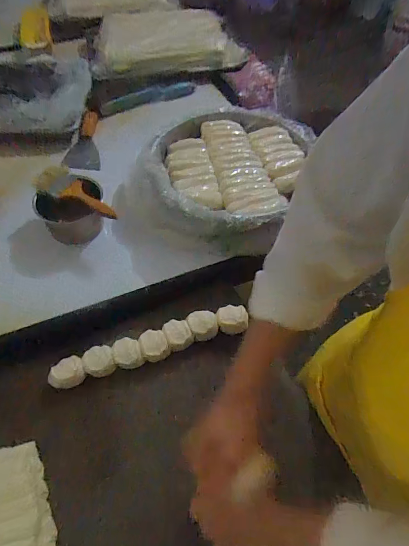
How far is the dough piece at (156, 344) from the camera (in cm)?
62.7
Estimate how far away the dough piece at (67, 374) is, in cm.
61.4
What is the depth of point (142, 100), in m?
1.002
